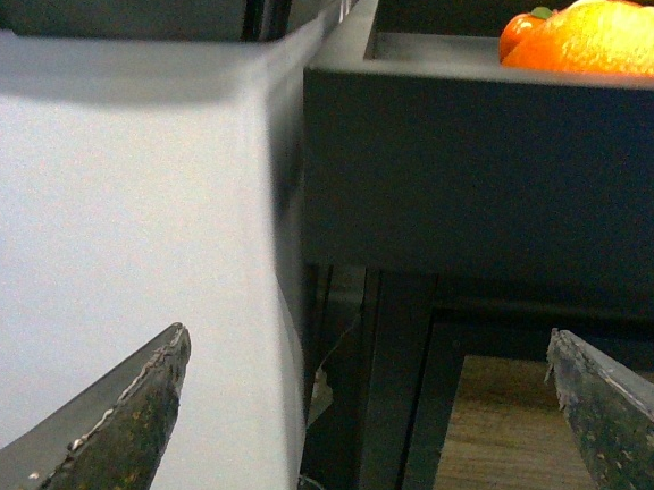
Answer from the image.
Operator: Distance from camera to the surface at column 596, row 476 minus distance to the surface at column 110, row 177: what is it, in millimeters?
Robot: -115 mm.
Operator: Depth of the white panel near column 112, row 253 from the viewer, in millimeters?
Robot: 223 mm.
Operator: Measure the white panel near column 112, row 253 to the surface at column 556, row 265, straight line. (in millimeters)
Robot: 208 mm.
